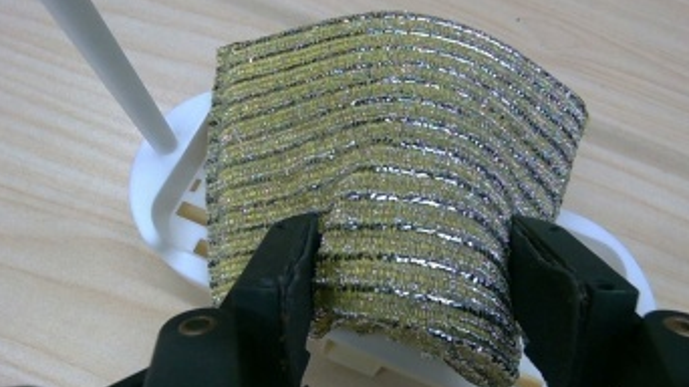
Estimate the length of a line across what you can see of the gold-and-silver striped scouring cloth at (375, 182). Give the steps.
Real size: about 7.3 cm
Edge pixels: (337, 328), (421, 14)
Size in pixels = sqrt((421 - 337)^2 + (328 - 14)^2) = 325 px
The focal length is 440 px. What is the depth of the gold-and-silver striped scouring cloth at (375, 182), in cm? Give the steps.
Depth = focal length * real size / size in pixels = 440 * 7.3 / 325 = 9.9 cm
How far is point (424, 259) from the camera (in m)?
0.085
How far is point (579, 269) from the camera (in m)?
0.074
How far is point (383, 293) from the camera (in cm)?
8.4
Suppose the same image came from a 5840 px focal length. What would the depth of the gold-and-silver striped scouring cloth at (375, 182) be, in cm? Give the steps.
Depth = focal length * real size / size in pixels = 5840 * 7.3 / 325 = 131.2 cm
